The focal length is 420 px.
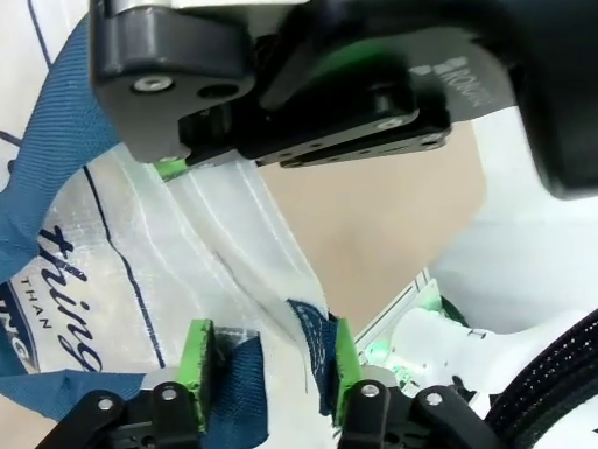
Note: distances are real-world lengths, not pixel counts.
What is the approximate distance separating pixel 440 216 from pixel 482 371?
0.887 ft

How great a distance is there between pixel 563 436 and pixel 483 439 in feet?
2.03

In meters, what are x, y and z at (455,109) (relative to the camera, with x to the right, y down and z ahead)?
(0.036, -0.026, 0.090)

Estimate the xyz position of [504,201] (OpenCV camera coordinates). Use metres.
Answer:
(0.454, -0.053, 0.858)

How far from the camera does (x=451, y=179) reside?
0.66 metres

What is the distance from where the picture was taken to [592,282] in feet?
2.67

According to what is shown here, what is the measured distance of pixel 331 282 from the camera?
517 mm

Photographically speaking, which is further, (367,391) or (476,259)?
(476,259)

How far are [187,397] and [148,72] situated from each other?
0.273 ft

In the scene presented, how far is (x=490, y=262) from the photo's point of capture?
38.60 inches

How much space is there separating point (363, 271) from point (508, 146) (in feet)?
1.53

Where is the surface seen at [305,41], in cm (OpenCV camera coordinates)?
(0.1, -2.4, 5.2)

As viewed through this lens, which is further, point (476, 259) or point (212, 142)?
point (476, 259)

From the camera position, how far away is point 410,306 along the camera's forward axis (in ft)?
2.60

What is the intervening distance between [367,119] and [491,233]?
0.96 meters

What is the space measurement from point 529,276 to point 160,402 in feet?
3.39

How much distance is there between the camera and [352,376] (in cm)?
11.4

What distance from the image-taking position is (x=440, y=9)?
0.04m

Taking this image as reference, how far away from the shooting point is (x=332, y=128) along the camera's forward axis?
0.08 meters

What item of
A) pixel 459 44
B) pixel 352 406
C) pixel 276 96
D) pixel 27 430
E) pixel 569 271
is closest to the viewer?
pixel 459 44

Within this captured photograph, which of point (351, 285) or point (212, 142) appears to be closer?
point (212, 142)

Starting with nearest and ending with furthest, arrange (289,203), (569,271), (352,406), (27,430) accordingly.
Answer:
1. (352,406)
2. (27,430)
3. (289,203)
4. (569,271)

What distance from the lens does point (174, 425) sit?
0.09 m
